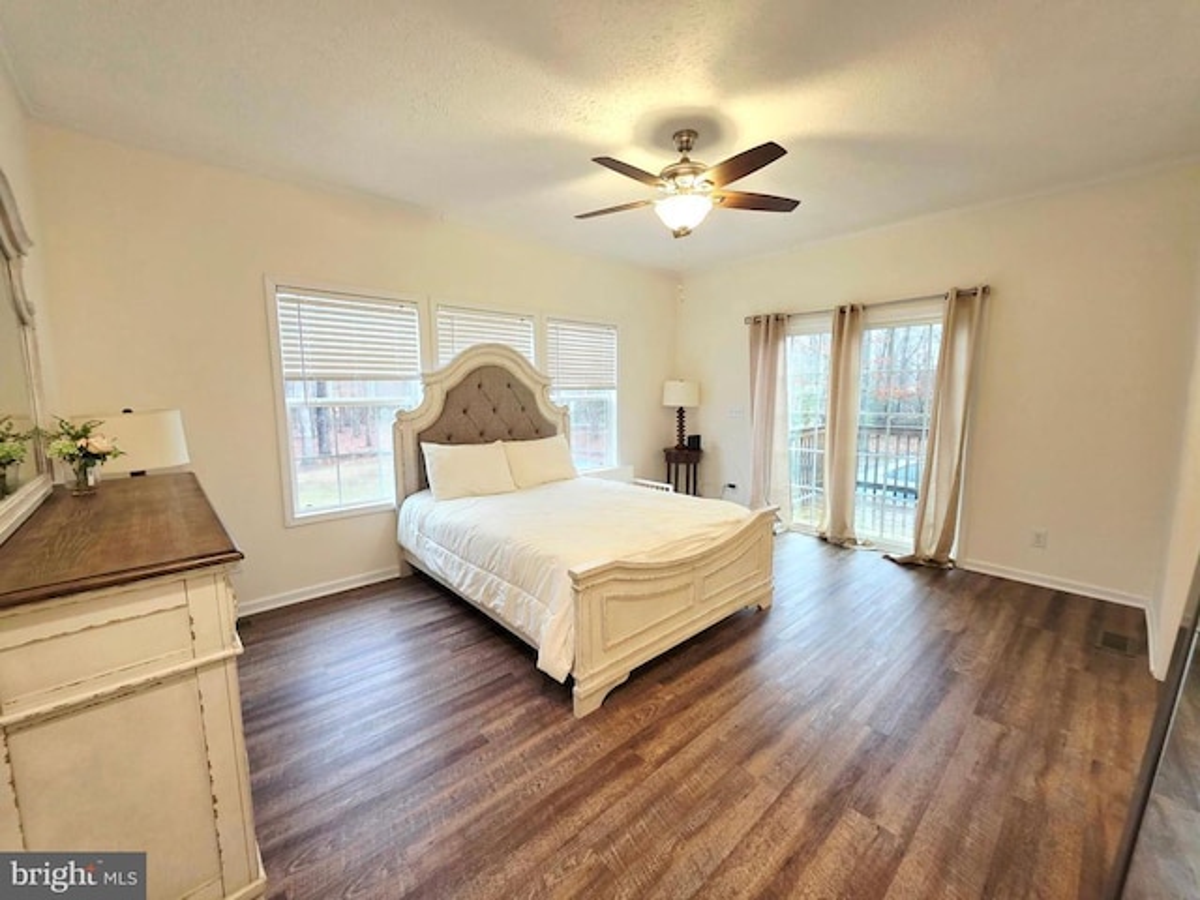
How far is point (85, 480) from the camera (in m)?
1.892
